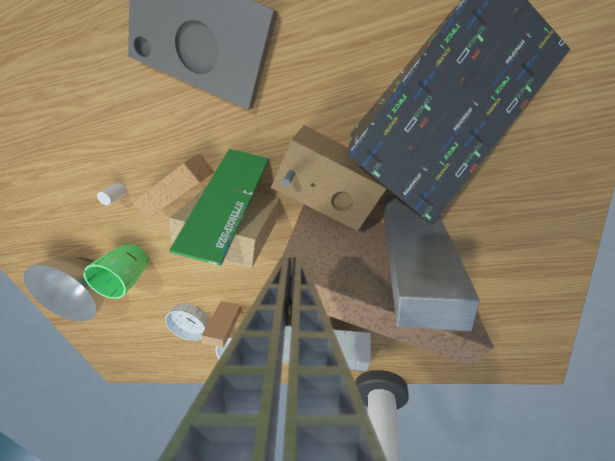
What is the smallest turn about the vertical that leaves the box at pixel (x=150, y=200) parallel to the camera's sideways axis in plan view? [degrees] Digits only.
33
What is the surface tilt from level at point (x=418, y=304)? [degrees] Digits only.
0
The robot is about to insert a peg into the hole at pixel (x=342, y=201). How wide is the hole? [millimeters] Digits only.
21
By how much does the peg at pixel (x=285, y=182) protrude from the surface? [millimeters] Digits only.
24
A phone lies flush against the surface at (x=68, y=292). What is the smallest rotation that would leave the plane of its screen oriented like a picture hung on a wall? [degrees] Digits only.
34
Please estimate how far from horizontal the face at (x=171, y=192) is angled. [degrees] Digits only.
0
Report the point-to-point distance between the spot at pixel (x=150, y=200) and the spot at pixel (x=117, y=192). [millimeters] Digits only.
66
